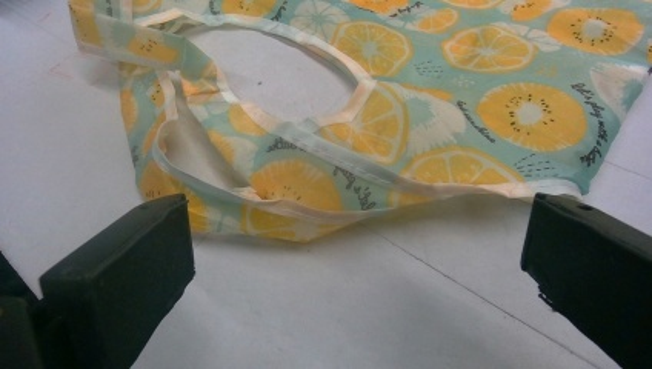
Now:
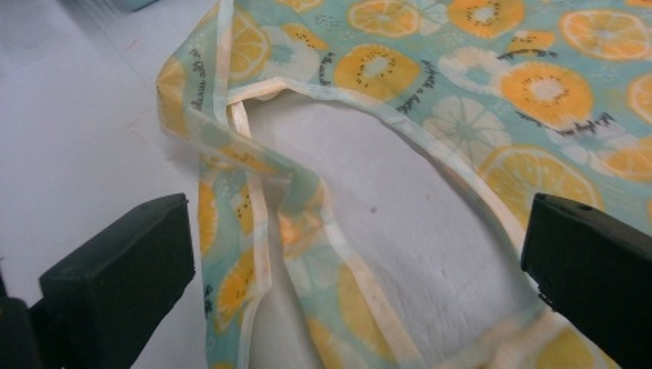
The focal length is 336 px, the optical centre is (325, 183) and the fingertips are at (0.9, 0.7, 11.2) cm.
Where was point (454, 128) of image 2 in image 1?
[310, 19]
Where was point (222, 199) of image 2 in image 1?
[139, 93]
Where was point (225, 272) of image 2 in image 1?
[146, 133]
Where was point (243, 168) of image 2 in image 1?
[153, 66]
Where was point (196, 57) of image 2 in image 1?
out of view
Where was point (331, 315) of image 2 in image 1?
[224, 126]
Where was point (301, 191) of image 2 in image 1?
[195, 58]
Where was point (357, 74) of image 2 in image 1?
[239, 2]
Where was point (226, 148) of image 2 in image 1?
[133, 41]
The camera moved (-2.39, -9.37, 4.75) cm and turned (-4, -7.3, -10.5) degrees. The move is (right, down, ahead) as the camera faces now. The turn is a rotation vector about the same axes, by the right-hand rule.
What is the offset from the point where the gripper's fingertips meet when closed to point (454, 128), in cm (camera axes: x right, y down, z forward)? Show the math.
Match in image 1: (310, 19)
Lens distortion: small
With the camera's turn undone = (310, 19) rotated by (4, 7.3, 10.5) degrees = (387, -9)
Shift in y = -9 − 128 = -137 px
Pixels from centre = -9 − 183 = -192 px
Depth = (focal length × move down − pixels from centre × move ahead) / shift = (336 × (-9.37) − (-192) × 4.75) / (-137) = (-3148.32 − (-912)) / (-137) = -2236.32 / (-137) = 16.3 cm
Right of the camera = (x − centre x) × depth / focal length = (454 − 325) × 16.3 / 336 = 6.3 cm
Down from the camera = (y − centre y) × depth / focal length = (128 − 183) × 16.3 / 336 = -2.7 cm
Offset = (right, down, depth) − fingertips = (6.3, -2.7, 16.3) − (0.9, 0.7, 11.2) = (5.4, -3.4, 5.1) cm
Would closing now pinch that exact spot? no
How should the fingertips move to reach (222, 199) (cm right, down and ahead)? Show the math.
Match in image 1: (139, 93)
Lens distortion: small
With the camera's turn undone = (139, 93) rotated by (4, 7.3, 10.5) degrees = (208, 45)
Shift in y = 45 − 199 = -154 px
Pixels from centre = 45 − 183 = -138 px
Depth = (focal length × move down − pixels from centre × move ahead) / shift = (336 × (-9.37) − (-138) × 4.75) / (-154) = (-3148.32 − (-655.5)) / (-154) = -2492.82 / (-154) = 16.2 cm
Right of the camera = (x − centre x) × depth / focal length = (222 − 325) × 16.2 / 336 = -5.0 cm
Down from the camera = (y − centre y) × depth / focal length = (199 − 183) × 16.2 / 336 = 0.8 cm
Offset = (right, down, depth) − fingertips = (-5.0, 0.8, 16.2) − (0.9, 0.7, 11.2) = (-5.9, 0.1, 5.0) cm
Would closing now pinch that exact spot? no
